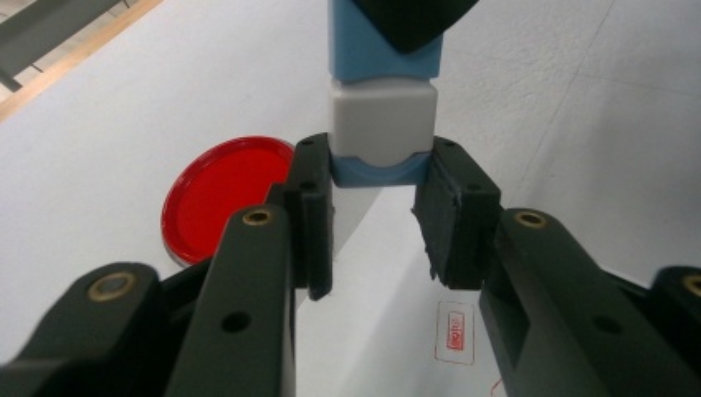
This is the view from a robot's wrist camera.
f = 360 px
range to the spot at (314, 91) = 9.1 inches.
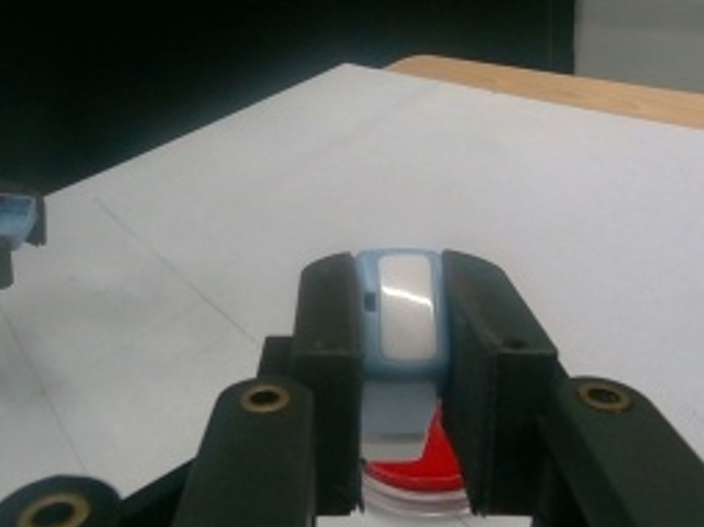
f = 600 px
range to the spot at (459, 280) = 3.6 inches.
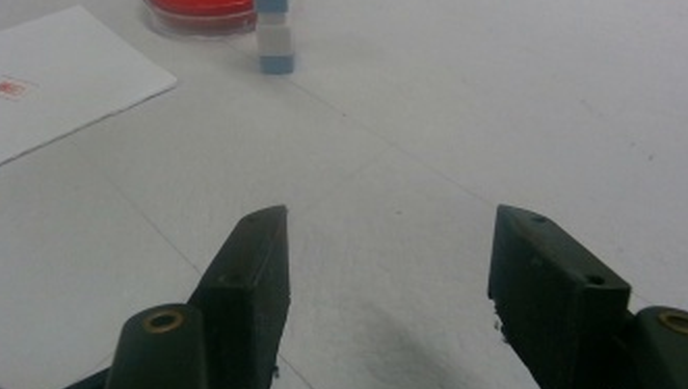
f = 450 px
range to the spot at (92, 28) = 9.8 inches.
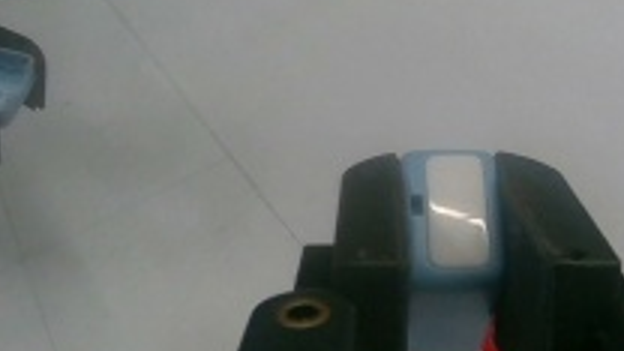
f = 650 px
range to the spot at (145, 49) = 14.8 inches.
